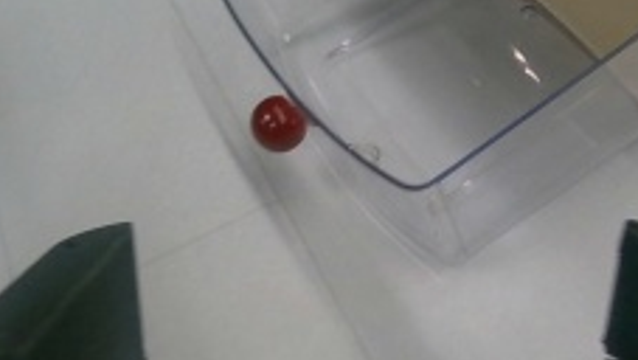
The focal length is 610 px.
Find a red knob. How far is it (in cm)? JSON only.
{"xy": [279, 125], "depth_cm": 18.1}
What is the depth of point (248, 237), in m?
0.199
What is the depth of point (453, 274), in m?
0.183
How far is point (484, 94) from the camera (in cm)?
21.5
